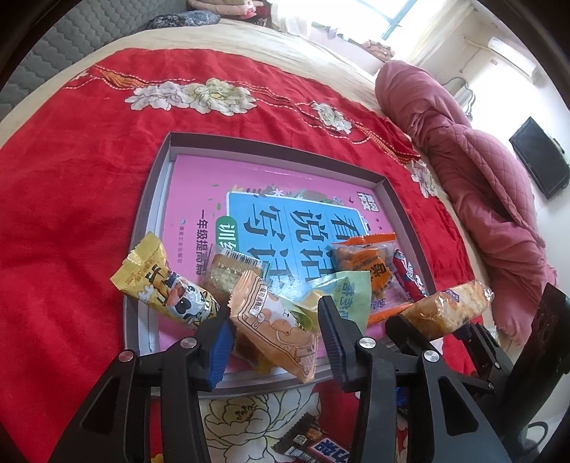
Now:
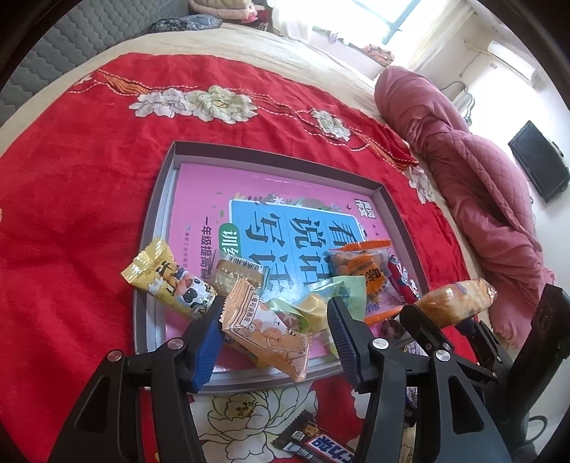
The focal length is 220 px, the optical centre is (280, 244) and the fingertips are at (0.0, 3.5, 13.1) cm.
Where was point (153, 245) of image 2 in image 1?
[144, 243]
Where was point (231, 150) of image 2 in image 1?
[229, 141]
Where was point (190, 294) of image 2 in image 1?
[183, 304]
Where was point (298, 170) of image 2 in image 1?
[298, 162]
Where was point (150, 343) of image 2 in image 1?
[142, 346]
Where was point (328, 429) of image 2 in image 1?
[331, 433]
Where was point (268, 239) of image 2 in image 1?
[267, 232]
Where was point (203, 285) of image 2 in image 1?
[198, 292]
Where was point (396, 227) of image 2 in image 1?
[400, 221]
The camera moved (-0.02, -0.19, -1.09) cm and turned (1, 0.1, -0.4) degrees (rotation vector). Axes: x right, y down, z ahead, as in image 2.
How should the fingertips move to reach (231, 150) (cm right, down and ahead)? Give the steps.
Same point in image 1: (229, 141)
Lens distortion: too large to triangulate
Depth ≈ 22.5 cm
Right of the camera ≈ -5.5 cm
Down from the camera ≈ -10.4 cm
From the fingertips = (right, down, depth) - fingertips = (-5.5, -10.4, 22.5) - (0.0, 3.5, 13.1) = (-5.5, -13.9, 9.4) cm
Between the fingers? no
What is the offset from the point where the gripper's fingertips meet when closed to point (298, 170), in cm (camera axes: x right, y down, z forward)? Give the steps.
Same point in image 1: (298, 162)
Lens distortion: small
Without the rotation = (298, 162) rotated by (-1, -0.1, 0.4) degrees = (298, 166)
Shift in y = 166 - 170 = -4 px, too small to triangulate
Depth ≈ 26.7 cm
Right of the camera ≈ 2.2 cm
Down from the camera ≈ -9.3 cm
From the fingertips = (right, down, depth) - fingertips = (2.2, -9.3, 26.7) - (0.0, 3.5, 13.1) = (2.2, -12.8, 13.6) cm
Between the fingers? no
